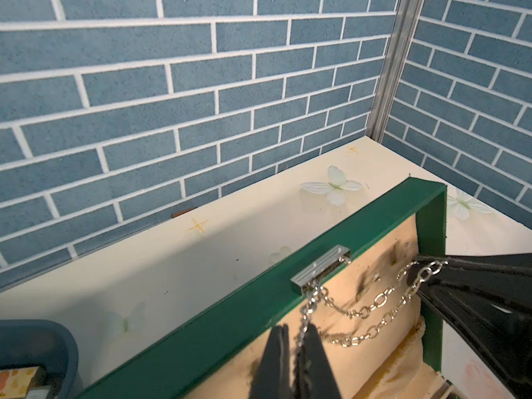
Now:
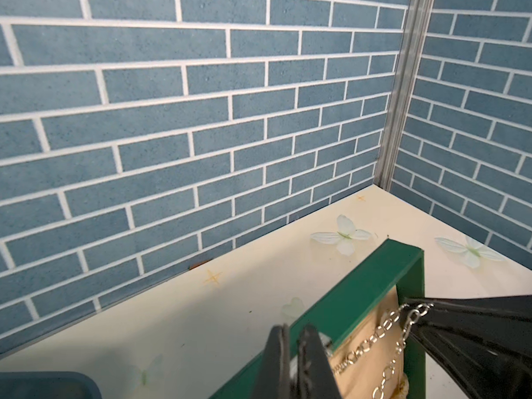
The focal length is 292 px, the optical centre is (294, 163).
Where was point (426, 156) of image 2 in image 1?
[422, 106]
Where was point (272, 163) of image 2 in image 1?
[261, 106]
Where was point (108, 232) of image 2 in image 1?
[78, 174]
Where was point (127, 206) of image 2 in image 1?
[99, 147]
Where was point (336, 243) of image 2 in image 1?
[326, 193]
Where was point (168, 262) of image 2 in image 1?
[149, 209]
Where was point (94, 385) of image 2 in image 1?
[67, 333]
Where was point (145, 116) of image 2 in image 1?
[112, 41]
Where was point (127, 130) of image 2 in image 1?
[91, 58]
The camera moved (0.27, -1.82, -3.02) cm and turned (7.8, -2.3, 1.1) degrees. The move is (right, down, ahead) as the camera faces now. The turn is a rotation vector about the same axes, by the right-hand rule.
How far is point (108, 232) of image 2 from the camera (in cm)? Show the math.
In image 1: (78, 174)
Lens distortion: small, but non-square pixels can throw off triangulation
Depth by eye ≈ 36.8 cm
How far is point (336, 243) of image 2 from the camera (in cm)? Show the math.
In image 1: (326, 193)
Lens distortion: small, but non-square pixels can throw off triangulation
Depth by eye ≈ 53.4 cm
